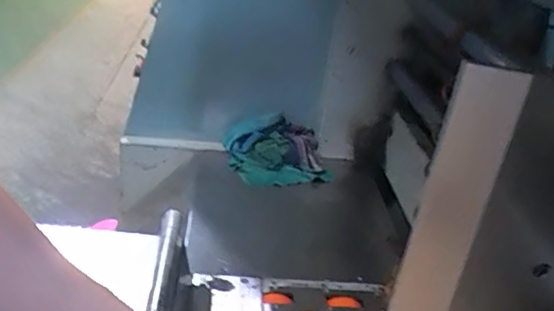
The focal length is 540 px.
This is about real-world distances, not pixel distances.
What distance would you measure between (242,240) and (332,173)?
31.0 cm

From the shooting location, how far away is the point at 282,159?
1.47 meters

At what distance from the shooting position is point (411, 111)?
131.0 cm

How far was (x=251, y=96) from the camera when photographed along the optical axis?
1550 mm

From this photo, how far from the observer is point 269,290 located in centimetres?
107.4

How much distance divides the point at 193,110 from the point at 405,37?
62.7 cm

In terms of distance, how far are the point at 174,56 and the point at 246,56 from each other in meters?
0.21

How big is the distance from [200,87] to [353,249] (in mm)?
632

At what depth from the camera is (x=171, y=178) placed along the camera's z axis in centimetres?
153.1

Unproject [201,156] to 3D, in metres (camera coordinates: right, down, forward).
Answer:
(-0.217, 0.004, 1.537)

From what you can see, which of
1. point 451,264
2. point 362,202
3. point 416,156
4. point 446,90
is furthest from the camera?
point 362,202

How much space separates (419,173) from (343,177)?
277 mm

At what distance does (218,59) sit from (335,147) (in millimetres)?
419

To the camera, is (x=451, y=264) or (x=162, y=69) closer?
(x=451, y=264)

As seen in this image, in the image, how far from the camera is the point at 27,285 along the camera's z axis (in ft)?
1.50

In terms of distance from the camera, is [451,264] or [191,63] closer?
[451,264]

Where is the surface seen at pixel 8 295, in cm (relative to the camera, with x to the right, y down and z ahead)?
(-22.4, 11.7, 44.9)

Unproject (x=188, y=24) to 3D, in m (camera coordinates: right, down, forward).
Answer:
(-0.249, -0.369, 1.508)

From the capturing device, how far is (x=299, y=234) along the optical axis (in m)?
1.44

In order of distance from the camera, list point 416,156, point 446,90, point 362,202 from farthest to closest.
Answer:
point 362,202, point 416,156, point 446,90

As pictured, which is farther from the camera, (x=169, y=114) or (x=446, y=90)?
(x=169, y=114)

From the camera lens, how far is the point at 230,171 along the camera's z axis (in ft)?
4.98

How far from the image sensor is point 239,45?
153.3 cm
